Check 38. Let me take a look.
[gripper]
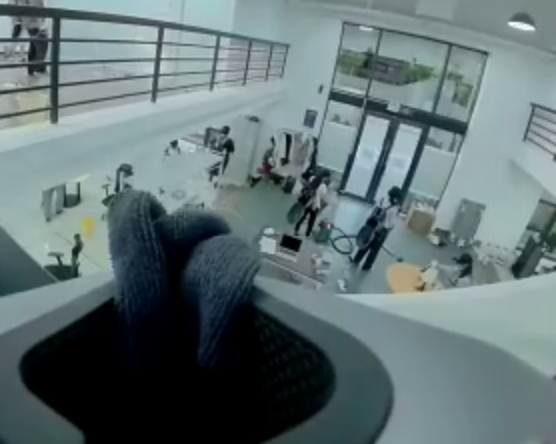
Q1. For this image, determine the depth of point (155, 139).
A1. 9 feet

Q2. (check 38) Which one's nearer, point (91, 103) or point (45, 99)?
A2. point (45, 99)

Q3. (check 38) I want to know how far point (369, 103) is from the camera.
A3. 22 feet

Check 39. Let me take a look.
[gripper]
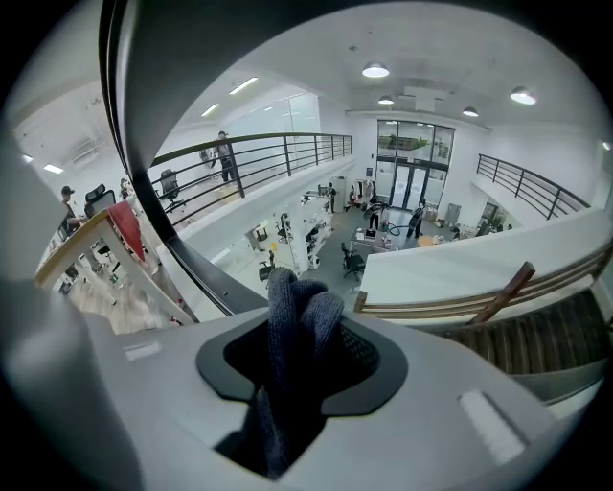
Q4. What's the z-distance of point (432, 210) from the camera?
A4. 17 feet

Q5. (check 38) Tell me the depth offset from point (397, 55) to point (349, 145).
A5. 4 feet

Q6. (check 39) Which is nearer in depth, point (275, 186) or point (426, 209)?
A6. point (275, 186)

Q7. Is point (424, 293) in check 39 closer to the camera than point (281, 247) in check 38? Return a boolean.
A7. true

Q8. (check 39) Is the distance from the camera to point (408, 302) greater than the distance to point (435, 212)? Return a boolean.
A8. false

